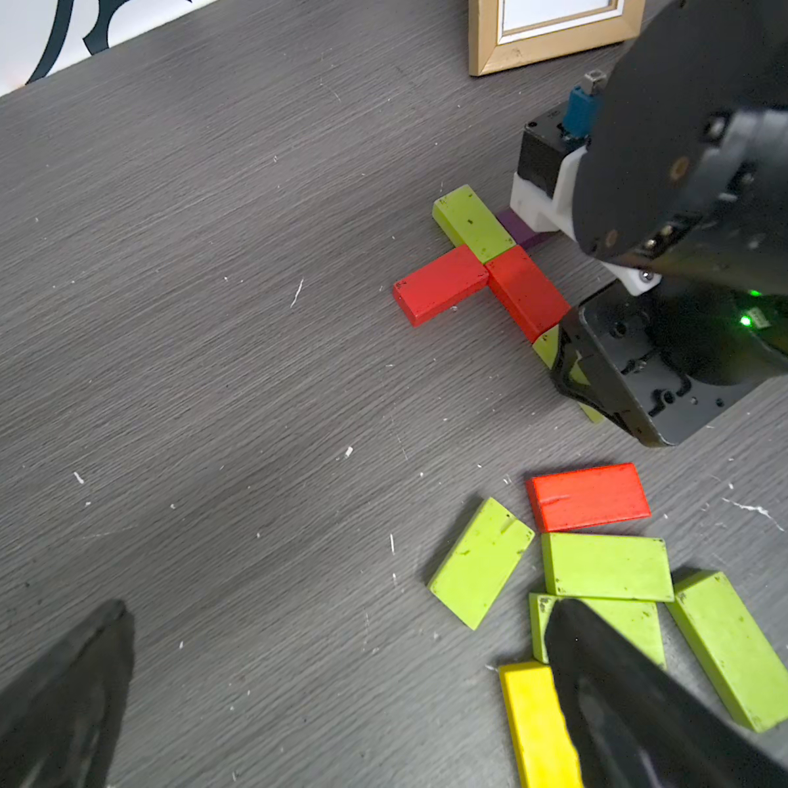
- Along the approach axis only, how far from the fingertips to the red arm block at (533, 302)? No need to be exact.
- 22 cm.
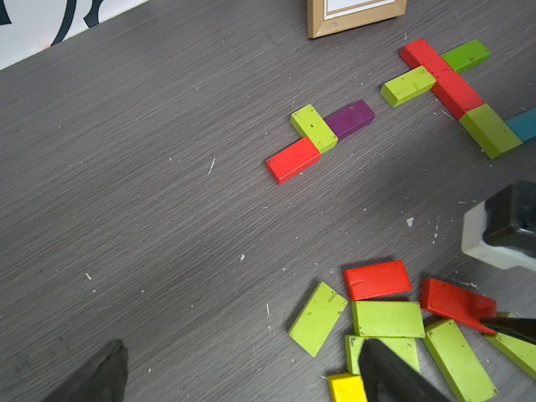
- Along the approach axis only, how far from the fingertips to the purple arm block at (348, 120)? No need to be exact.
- 27 cm.
